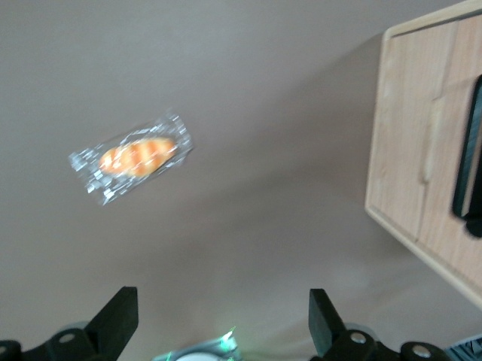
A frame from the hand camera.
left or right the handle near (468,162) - right
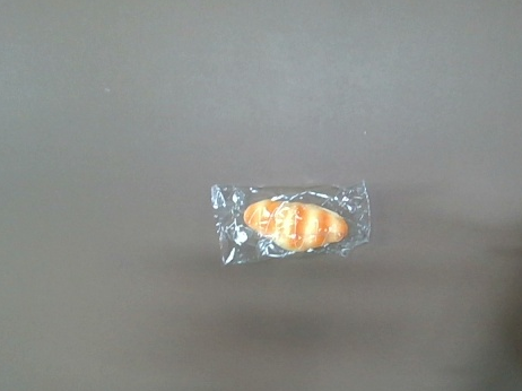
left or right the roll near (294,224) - right
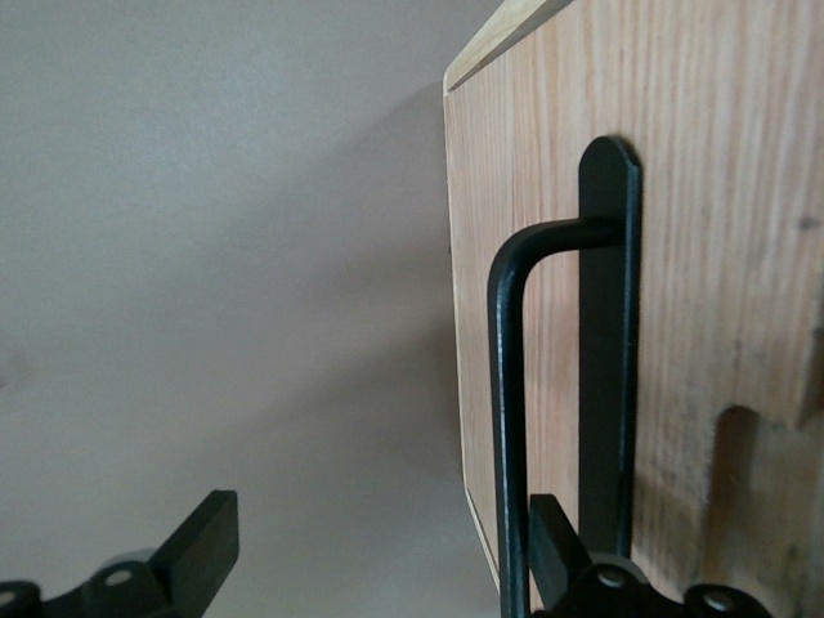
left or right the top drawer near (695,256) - right
